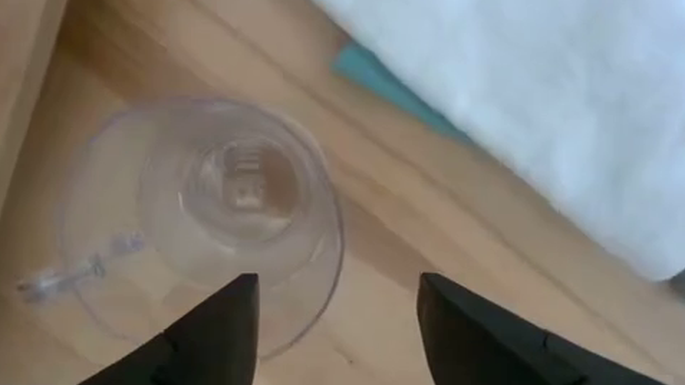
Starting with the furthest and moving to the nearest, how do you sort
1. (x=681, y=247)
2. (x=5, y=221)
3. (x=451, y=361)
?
(x=5, y=221), (x=681, y=247), (x=451, y=361)

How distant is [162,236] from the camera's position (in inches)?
7.83

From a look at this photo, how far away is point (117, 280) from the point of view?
7.94 inches

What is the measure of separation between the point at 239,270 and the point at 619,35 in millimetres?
169

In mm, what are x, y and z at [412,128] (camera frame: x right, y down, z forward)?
(28, -26, 195)

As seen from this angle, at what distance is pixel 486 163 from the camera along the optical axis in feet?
0.650

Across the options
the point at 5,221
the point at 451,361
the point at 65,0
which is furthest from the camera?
the point at 5,221

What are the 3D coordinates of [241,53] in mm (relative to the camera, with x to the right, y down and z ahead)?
(-41, -56, 187)

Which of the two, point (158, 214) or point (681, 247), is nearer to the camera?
point (681, 247)

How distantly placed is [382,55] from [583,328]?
148 millimetres

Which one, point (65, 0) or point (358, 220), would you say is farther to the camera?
point (358, 220)

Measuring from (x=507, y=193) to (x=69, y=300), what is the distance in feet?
0.655

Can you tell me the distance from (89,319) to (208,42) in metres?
0.136

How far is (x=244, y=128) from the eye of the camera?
192 millimetres

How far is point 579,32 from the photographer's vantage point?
0.559ft

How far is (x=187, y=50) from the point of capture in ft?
0.611

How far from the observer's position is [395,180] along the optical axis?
0.198 m

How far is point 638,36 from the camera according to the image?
0.169m

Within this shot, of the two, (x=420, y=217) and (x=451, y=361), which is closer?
(x=451, y=361)

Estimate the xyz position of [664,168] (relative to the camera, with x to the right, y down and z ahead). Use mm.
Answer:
(109, -8, 169)

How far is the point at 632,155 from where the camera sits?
170 mm

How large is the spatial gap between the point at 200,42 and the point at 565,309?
192 mm

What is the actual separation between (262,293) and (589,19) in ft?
0.535
